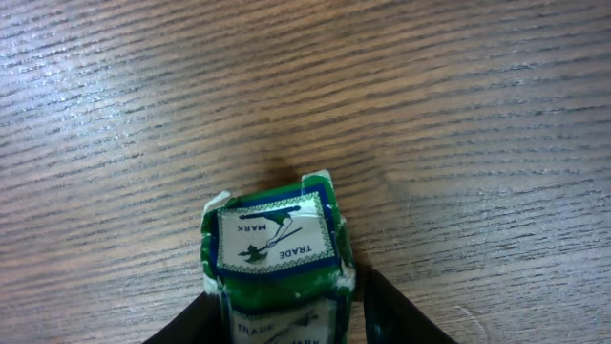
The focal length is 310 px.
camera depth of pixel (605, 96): 79 millimetres
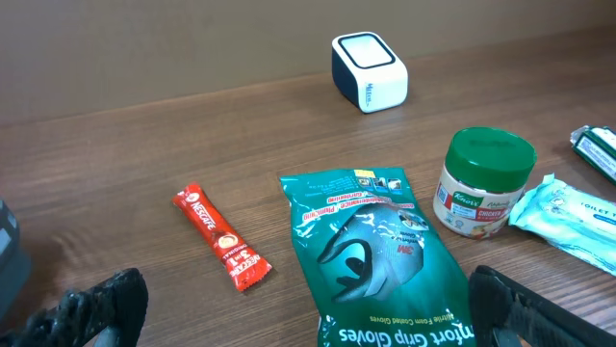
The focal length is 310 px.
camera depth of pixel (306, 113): 505 millimetres
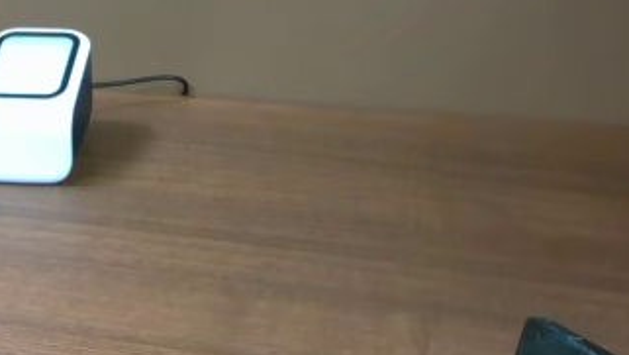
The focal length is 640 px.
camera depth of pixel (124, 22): 601 millimetres
